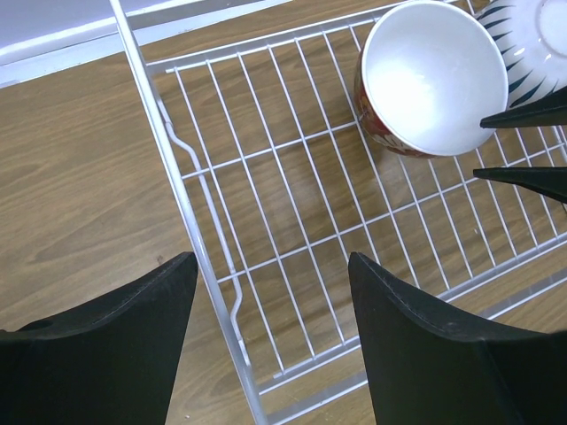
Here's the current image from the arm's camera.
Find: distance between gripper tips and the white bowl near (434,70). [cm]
23.1
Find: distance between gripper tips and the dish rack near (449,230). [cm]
27.6
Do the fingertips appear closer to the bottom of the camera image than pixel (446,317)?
no
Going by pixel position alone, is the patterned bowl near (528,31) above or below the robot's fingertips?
above
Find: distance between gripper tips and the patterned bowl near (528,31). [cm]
30.8
